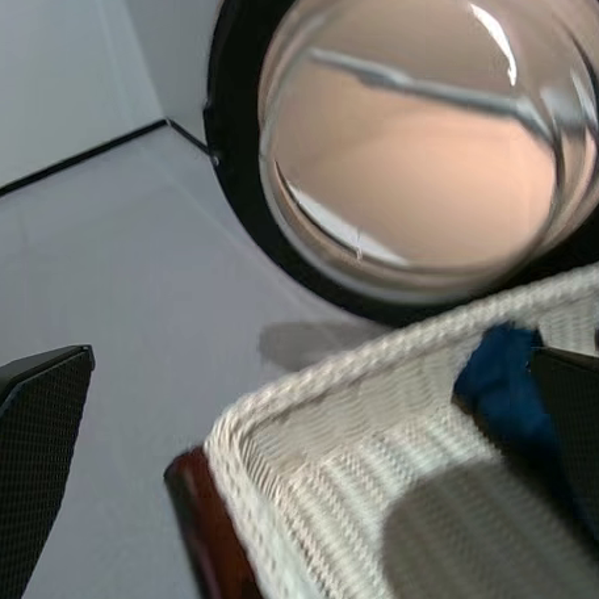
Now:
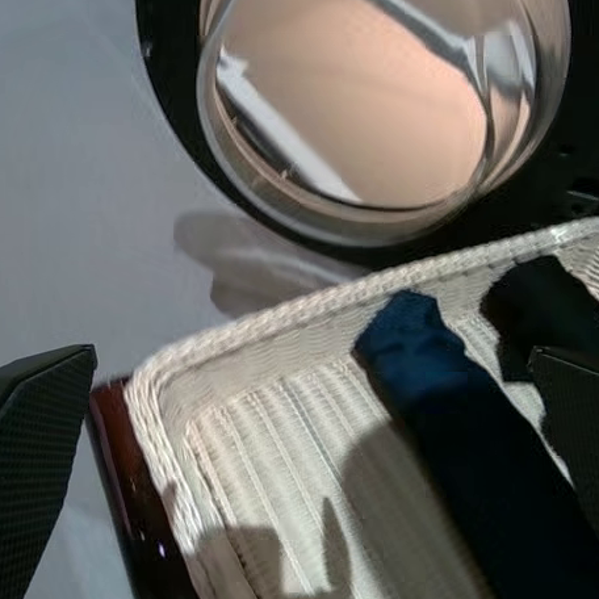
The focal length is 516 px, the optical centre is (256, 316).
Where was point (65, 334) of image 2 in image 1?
[158, 452]
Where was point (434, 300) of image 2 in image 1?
[535, 330]
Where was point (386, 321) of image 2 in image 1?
[484, 356]
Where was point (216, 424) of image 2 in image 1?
[309, 487]
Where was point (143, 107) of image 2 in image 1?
[223, 241]
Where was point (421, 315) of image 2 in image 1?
[522, 345]
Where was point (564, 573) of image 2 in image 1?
out of view
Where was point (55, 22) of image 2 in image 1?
[145, 189]
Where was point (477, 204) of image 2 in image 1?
[565, 242]
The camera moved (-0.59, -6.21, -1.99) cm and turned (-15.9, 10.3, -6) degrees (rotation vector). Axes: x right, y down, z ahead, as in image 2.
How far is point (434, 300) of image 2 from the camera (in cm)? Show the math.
Same point in image 1: (535, 330)
Lens distortion: small
Corrected for the turn = (535, 330) rotated by (15.9, -10.3, 6) degrees = (434, 212)
Parallax in y = 212 - 300 = -88 px
Pixels from centre = 212 - 316 = -104 px
Depth = (focal length * move down - pixels from centre * move ahead) / parallax = (516 * (-6.21) - (-104) * (-1.99)) / (-88) = (-3204.36 - 206.96) / (-88) = -3411.32 / (-88) = 38.8 cm
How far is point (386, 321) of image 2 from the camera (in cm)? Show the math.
Same point in image 1: (484, 356)
Lens distortion: small
Corrected for the turn = (484, 356) rotated by (15.9, -10.3, 6) degrees = (384, 231)
Parallax in y = 231 - 321 = -90 px
Pixels from centre = 231 - 316 = -85 px
Depth = (focal length * move down - pixels from centre * move ahead) / parallax = (516 * (-6.21) - (-85) * (-1.99)) / (-90) = (-3204.36 - 169.15) / (-90) = -3373.51 / (-90) = 37.5 cm
